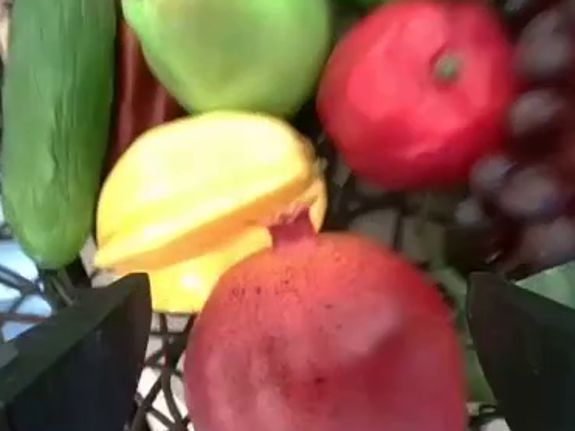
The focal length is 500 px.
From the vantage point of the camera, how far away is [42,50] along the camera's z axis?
0.595 feet

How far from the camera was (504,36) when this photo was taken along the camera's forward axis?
0.489 ft

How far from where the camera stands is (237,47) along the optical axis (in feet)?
0.54

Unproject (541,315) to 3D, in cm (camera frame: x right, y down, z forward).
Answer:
(4.2, 1.7, 8.5)

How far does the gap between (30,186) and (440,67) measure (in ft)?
0.49

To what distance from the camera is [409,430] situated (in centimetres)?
10.9

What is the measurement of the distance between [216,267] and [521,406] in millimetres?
104

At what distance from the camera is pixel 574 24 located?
13.3 centimetres

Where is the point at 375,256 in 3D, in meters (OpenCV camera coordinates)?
(0.022, 0.010, 0.126)

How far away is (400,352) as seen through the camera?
4.39 inches

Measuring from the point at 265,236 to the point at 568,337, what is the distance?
101mm

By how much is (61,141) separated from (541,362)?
17.1 centimetres

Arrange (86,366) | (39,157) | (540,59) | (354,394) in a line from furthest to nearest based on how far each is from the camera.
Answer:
(39,157)
(540,59)
(354,394)
(86,366)

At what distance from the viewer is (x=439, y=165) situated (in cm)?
15.7

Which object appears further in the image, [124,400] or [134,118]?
[134,118]

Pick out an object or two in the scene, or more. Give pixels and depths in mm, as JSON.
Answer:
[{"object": "long green cucumber", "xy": [59, 84], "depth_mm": 184}, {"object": "yellow-orange star-shaped fruit", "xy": [199, 194], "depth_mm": 163}, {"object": "red apple", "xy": [416, 84], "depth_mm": 150}, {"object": "red pomegranate-like fruit", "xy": [324, 355], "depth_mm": 111}, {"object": "green pear", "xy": [230, 22], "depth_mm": 160}]

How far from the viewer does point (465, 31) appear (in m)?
0.15

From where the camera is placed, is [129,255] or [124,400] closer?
[124,400]
